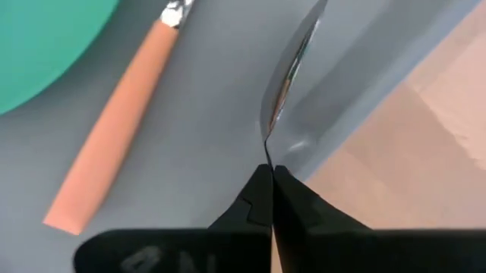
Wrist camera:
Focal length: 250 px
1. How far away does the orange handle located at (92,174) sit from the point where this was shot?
0.120 metres
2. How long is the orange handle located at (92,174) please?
0.114 metres
